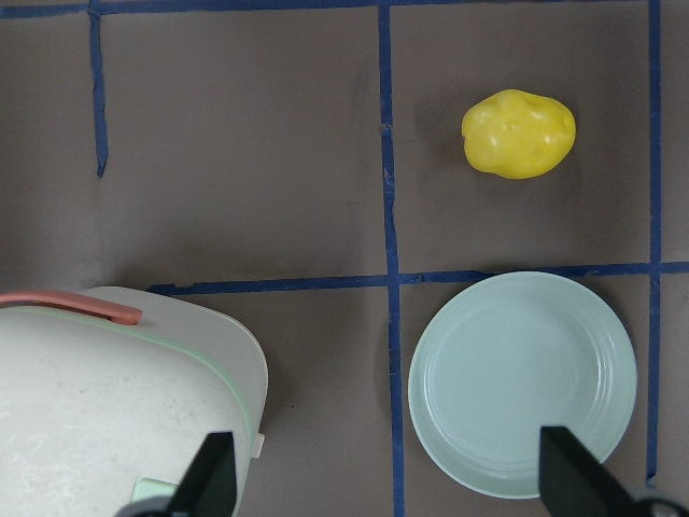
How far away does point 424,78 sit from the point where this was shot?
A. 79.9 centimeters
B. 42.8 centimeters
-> B. 42.8 centimeters
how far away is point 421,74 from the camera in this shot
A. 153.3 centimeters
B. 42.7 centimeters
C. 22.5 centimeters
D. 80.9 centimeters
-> B. 42.7 centimeters
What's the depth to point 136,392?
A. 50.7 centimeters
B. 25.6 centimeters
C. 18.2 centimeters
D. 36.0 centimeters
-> B. 25.6 centimeters
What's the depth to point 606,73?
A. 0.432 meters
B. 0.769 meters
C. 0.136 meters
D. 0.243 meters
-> A. 0.432 meters
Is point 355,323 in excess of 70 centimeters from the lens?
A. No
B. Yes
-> A. No
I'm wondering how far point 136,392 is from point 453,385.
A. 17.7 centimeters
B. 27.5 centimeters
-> B. 27.5 centimeters
